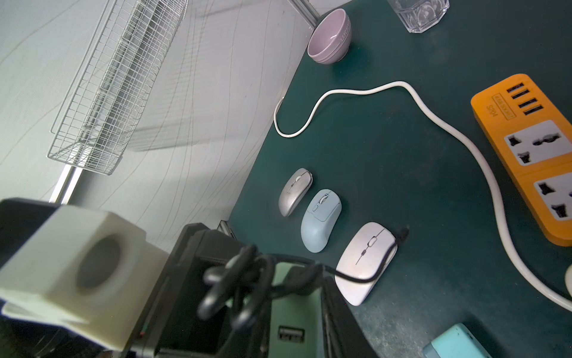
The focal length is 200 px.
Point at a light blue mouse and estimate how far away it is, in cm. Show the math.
Pixel: (324, 208)
Endpoints: (304, 213), (333, 226)
Size in the image = sqrt((333 - 304)^2 + (226 - 213)^2) = 32 px
Physical size: about 5.5 cm
Distance = focal length * physical size / size in the image = 200 * 5.5 / 32 = 34.4 cm
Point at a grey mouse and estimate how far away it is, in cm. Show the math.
Pixel: (298, 183)
Endpoints: (279, 210), (308, 171)
Size in the image = sqrt((308 - 279)^2 + (210 - 171)^2) = 49 px
Physical size: about 10.7 cm
Distance = focal length * physical size / size in the image = 200 * 10.7 / 49 = 43.7 cm
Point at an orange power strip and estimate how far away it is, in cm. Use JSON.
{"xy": [525, 126], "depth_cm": 20.0}
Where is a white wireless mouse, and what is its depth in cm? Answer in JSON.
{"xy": [362, 256], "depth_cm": 28.4}
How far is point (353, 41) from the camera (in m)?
0.506
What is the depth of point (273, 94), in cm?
68.9
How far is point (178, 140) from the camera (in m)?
0.580
